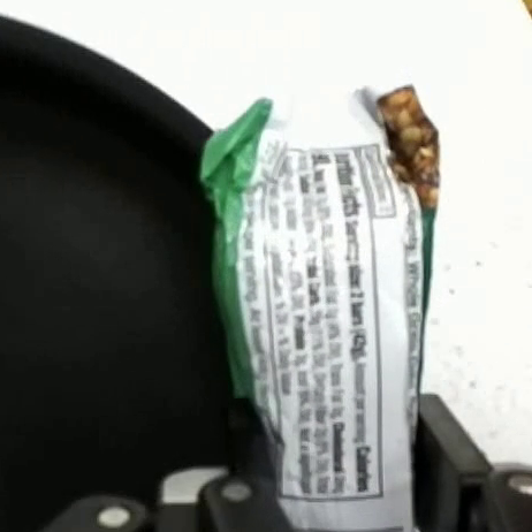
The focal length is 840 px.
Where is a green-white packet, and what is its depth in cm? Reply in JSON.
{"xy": [324, 236], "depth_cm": 14.7}
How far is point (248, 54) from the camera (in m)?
0.265
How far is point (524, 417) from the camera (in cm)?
28.4
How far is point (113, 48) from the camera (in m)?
0.268
